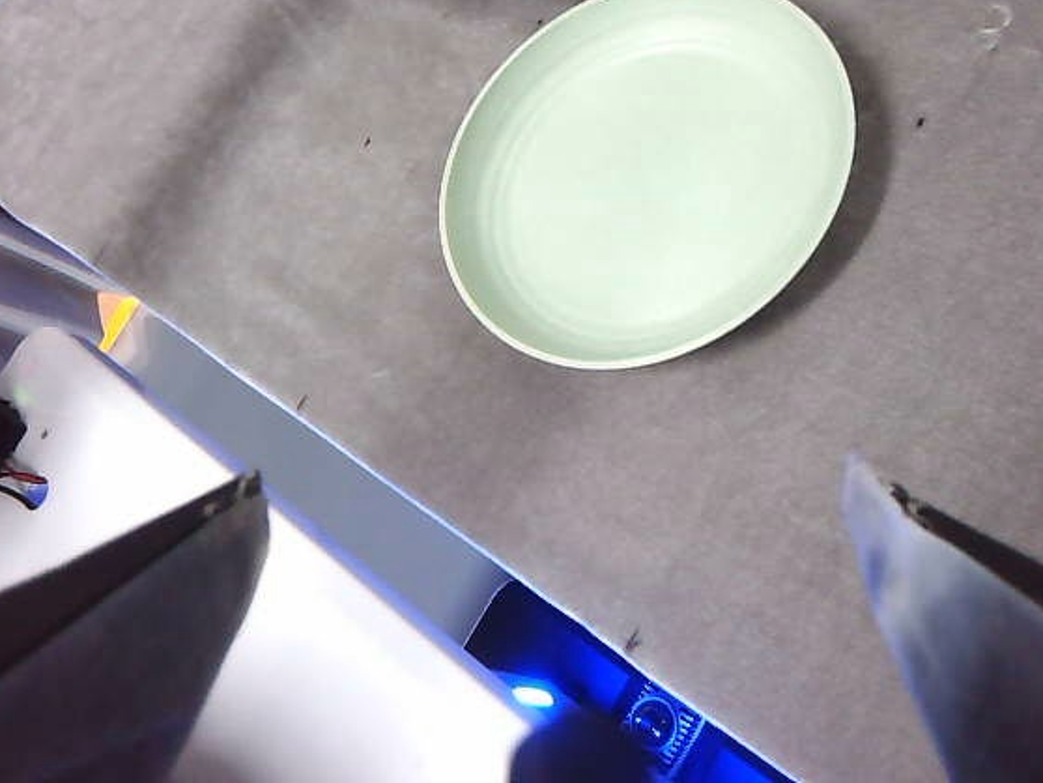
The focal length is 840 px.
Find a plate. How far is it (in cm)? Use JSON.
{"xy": [649, 167], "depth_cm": 40.0}
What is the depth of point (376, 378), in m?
0.43
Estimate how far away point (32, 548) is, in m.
0.49
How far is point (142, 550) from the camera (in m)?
0.10
